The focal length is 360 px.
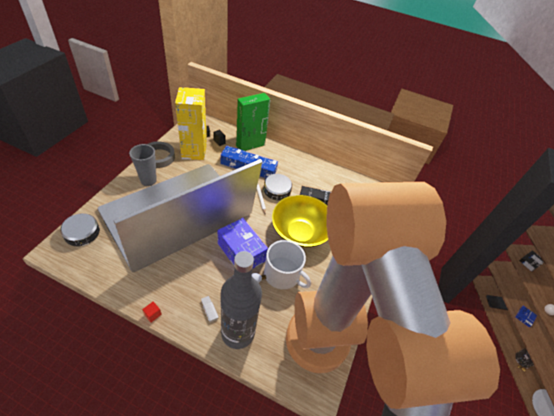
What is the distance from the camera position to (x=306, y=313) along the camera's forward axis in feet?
2.150

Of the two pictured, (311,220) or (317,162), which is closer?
(311,220)

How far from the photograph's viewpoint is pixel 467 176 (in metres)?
2.493

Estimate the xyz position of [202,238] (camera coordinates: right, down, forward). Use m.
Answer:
(-0.196, 0.079, 0.939)

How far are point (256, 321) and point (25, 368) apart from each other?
1258 mm

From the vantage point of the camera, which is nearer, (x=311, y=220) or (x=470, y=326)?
(x=470, y=326)

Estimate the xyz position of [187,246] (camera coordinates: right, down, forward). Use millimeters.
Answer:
(-233, 99, 920)

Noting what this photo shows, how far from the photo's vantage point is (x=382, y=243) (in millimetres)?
426

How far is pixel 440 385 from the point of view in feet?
1.337

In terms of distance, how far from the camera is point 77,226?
0.883 meters

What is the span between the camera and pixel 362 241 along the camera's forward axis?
0.421 m

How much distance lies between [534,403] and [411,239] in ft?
5.377

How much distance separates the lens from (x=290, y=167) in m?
1.164

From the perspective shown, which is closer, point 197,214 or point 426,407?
point 426,407

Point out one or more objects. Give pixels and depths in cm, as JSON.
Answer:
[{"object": "cup", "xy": [144, 165], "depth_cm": 96.9}, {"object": "bowl", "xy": [301, 220], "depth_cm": 101.8}, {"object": "laptop", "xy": [179, 212], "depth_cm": 78.3}, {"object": "box", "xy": [244, 158], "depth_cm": 110.7}]

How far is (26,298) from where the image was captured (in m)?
1.586

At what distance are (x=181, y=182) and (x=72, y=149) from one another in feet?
5.149

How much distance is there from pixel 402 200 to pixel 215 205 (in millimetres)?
516
